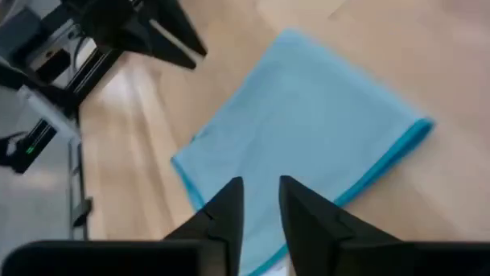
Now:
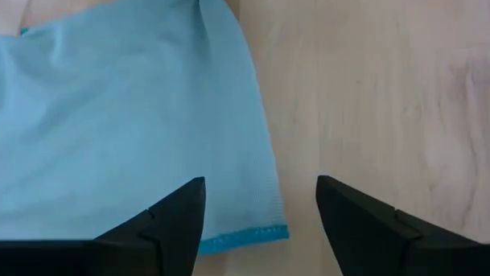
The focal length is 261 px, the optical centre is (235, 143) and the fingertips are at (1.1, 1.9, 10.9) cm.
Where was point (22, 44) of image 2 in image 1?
[197, 145]
